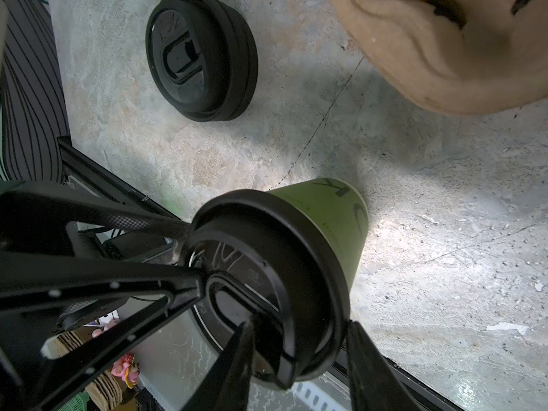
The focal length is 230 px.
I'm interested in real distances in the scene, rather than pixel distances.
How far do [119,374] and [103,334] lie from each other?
58.6 centimetres

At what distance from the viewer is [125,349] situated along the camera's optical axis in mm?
107

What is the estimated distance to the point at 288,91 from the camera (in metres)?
0.189

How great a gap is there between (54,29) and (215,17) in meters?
0.356

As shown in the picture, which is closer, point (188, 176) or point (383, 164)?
point (383, 164)

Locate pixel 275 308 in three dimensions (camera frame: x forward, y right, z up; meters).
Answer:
(0.085, 0.001, -0.035)

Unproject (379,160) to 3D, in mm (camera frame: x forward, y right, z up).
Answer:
(163, 78, 31)

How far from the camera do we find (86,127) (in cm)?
39.9

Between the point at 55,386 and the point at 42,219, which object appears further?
the point at 42,219

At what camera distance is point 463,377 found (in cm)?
16.9

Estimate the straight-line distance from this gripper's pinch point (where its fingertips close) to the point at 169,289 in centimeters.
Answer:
5.7

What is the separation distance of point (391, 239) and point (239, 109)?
6.57 inches

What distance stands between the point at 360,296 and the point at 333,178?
0.103m

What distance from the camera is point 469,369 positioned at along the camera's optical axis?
16.5 cm

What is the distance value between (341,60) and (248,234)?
14.1cm

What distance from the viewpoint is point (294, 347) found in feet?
0.258

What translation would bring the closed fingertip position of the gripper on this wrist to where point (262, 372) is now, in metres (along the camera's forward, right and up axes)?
(0.005, -0.014, -0.017)

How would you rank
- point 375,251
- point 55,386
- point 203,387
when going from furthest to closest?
1. point 375,251
2. point 55,386
3. point 203,387

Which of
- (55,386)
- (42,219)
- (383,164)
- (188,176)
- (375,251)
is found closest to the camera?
(55,386)

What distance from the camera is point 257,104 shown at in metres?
0.210

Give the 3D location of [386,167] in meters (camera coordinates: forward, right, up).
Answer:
(0.161, 0.083, 0.026)

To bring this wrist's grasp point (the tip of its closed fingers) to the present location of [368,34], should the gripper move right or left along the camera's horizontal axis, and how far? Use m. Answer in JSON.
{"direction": "right", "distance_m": 0.027}

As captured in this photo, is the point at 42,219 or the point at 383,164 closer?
the point at 42,219

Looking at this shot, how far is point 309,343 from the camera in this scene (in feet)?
0.268

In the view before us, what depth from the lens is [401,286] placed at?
179 millimetres

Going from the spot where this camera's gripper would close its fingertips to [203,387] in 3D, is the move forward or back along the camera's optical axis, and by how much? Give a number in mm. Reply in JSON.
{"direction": "back", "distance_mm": 29}

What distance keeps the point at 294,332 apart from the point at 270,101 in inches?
6.89
